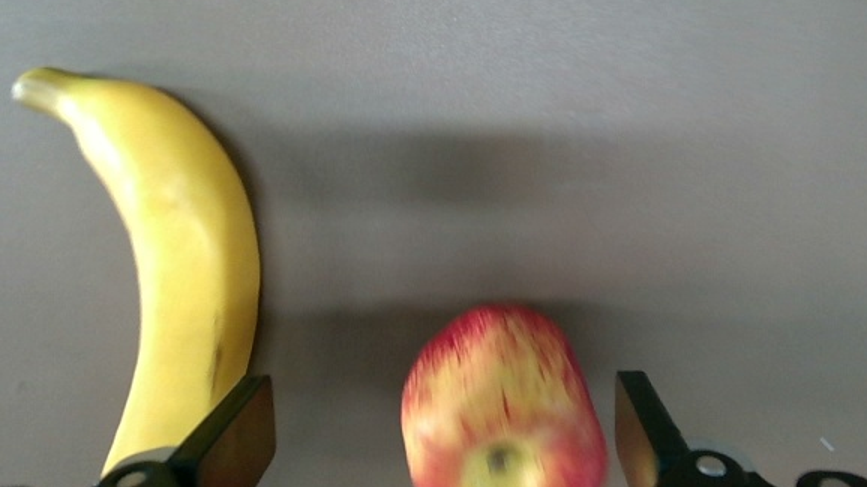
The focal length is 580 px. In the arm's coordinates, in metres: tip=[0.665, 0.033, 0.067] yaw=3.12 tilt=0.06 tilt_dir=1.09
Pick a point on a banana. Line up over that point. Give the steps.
Banana: pixel (180, 264)
Where the gripper would land: (456, 337)
Offset right in the picture ≈ -0.097 m
Offset up in the picture ≈ 0.024 m
Picture right, in the arm's axes = (cos(yaw), sin(yaw)) = (cos(3.12), sin(3.12)) = (-1.000, 0.022)
Picture up, in the arm's axes = (-sin(yaw), cos(yaw)) = (-0.022, -1.000)
Move = offset right × picture right + offset up × picture up = -0.097 × (-1.000, 0.022) + 0.024 × (-0.022, -1.000) = (0.096, -0.026) m
Target = tip + move = (0.665, 0.033) + (0.096, -0.026) = (0.761, 0.007) m
Distance to move = √(0.096² + (-0.026)²) = 0.099 m
Lined up to begin with (within 0.02 m)? 0.099 ≥ 0.02, so no
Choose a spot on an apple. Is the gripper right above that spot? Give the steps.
Apple: pixel (503, 423)
Where the gripper would land: (456, 337)
Offset right in the picture ≈ 0.015 m
Offset up in the picture ≈ -0.020 m
Picture right, in the arm's axes = (cos(yaw), sin(yaw)) = (cos(3.12), sin(3.12)) = (-1.000, 0.022)
Picture up, in the arm's axes = (-sin(yaw), cos(yaw)) = (-0.022, -1.000)
Move = offset right × picture right + offset up × picture up = 0.015 × (-1.000, 0.022) + (-0.020) × (-0.022, -1.000) = (-0.015, 0.020) m
Target = tip + move = (0.665, 0.033) + (-0.015, 0.020) = (0.650, 0.053) m
Distance to move = √((-0.015)² + 0.020²) = 0.025 m
Lined up (within 0.02 m)? 0.025 ≥ 0.02, so no
